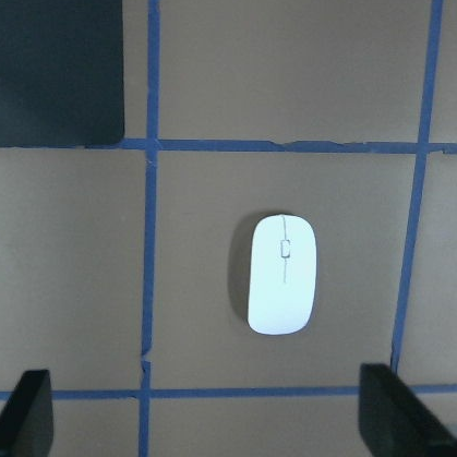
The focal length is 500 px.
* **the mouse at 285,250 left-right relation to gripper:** right
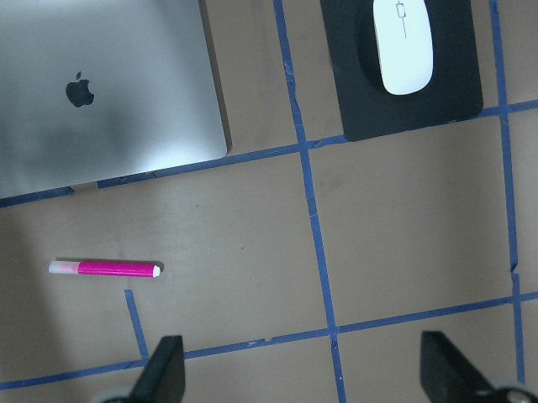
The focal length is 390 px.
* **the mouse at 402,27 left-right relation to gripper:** right
